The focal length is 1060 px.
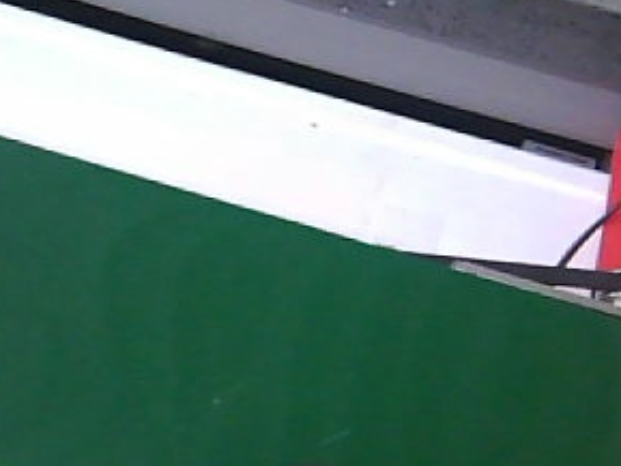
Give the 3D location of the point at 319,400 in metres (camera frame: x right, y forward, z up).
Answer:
(0.003, 0.349, -0.056)

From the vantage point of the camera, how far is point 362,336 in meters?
0.369

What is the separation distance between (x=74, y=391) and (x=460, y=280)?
0.480 feet

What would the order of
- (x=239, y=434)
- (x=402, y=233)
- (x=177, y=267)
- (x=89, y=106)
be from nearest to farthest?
(x=239, y=434) → (x=177, y=267) → (x=402, y=233) → (x=89, y=106)

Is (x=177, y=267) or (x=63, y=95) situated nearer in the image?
(x=177, y=267)

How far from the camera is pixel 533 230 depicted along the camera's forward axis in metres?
0.515

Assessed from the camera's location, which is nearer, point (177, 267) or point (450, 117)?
point (177, 267)

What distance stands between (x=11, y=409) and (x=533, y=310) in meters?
0.186

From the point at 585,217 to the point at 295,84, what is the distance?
0.169 metres

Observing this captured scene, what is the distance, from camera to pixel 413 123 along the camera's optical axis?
1.841ft

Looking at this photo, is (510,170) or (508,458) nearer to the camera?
(508,458)

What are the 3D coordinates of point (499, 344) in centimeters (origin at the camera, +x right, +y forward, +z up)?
(6.6, 37.4, -3.9)

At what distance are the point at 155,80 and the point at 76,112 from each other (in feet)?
0.159

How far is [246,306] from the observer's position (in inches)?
14.70

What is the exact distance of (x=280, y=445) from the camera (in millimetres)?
335

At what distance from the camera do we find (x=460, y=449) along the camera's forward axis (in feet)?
1.122

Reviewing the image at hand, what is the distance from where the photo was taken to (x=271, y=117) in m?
0.553

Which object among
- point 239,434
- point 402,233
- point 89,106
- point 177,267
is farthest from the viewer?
point 89,106

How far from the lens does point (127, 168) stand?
1.692ft

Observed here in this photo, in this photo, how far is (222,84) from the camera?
0.567 metres

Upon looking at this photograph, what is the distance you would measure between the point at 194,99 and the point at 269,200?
0.082 meters

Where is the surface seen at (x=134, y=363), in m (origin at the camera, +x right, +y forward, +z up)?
(-0.059, 0.350, -0.044)

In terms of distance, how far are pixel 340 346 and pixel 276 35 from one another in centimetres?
24.5
